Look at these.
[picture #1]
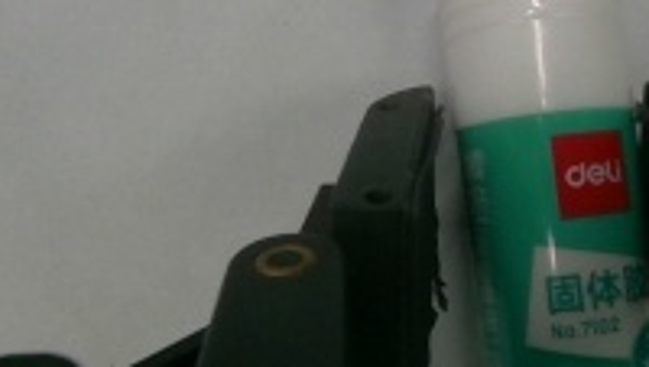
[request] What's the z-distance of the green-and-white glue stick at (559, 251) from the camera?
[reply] roughly 77 mm
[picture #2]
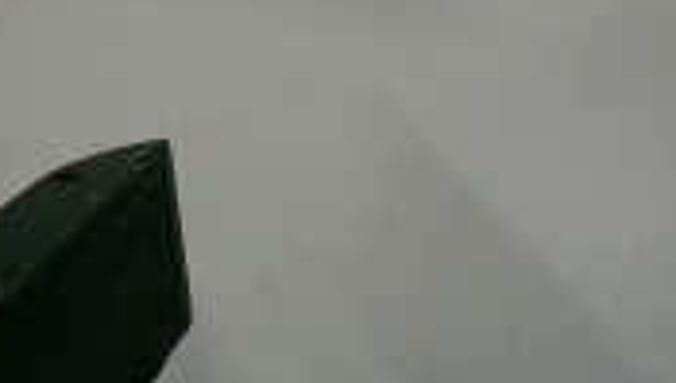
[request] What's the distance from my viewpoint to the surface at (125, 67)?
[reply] roughly 158 mm
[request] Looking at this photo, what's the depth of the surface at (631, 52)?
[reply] roughly 138 mm
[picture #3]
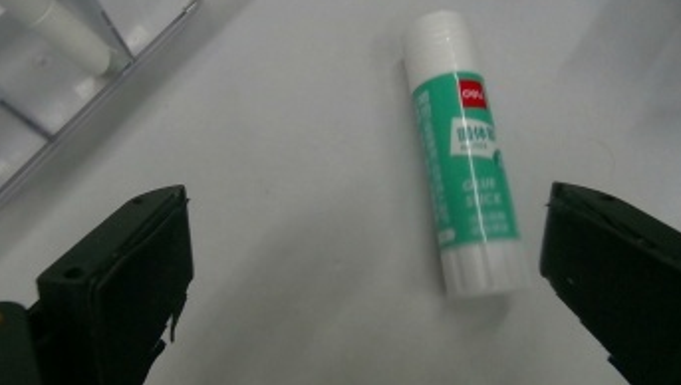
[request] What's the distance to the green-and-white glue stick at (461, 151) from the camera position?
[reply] roughly 137 mm
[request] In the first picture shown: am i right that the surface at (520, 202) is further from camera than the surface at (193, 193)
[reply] no
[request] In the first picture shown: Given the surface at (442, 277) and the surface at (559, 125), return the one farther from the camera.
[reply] the surface at (442, 277)
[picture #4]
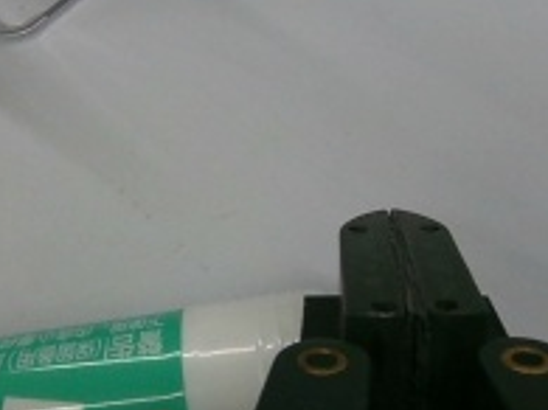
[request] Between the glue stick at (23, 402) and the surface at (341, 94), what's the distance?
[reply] roughly 101 mm
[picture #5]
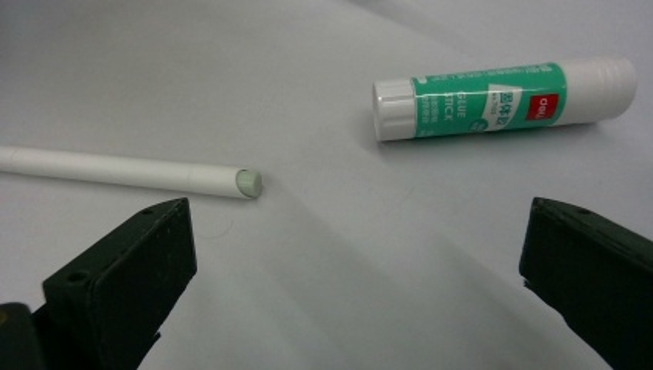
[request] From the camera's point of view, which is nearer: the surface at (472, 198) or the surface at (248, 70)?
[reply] the surface at (472, 198)
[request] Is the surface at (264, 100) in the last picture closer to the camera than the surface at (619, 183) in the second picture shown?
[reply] no
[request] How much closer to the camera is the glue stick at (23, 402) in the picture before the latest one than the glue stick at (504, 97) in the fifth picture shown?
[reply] 28 mm
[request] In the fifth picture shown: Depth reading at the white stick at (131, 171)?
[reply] roughly 143 mm
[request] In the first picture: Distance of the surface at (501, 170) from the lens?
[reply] roughly 87 mm
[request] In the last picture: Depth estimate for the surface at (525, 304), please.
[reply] roughly 111 mm
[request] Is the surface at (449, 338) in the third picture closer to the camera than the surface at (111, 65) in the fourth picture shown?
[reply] yes
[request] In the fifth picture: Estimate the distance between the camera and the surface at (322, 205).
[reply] roughly 137 mm
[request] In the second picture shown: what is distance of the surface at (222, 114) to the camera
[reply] roughly 150 mm
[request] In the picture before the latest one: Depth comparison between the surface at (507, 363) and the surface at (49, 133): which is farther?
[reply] the surface at (49, 133)
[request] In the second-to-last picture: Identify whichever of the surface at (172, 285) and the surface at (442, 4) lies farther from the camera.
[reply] the surface at (442, 4)
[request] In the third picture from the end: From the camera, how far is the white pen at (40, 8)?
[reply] roughly 117 mm
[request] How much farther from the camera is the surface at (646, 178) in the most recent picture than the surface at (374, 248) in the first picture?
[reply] 57 mm
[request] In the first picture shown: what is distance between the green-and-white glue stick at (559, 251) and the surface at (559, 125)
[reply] roughly 16 mm
